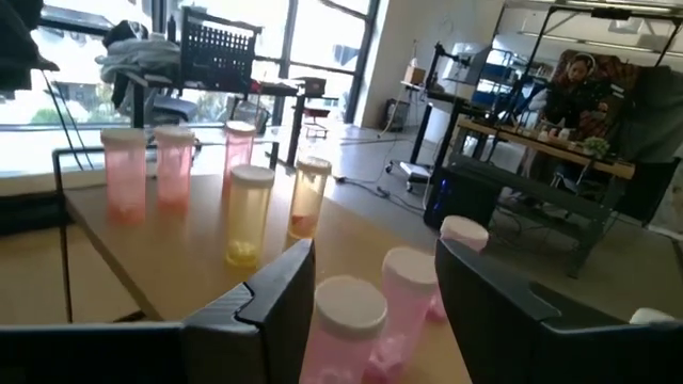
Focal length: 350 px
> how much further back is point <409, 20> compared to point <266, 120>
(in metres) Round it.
1.3
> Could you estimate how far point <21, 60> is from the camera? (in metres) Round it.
0.2
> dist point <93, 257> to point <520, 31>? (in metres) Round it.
5.4
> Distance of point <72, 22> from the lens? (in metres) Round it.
2.7
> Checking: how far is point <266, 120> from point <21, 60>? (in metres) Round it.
3.8
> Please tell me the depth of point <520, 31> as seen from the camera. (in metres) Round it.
4.6
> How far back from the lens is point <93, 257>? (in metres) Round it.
0.4
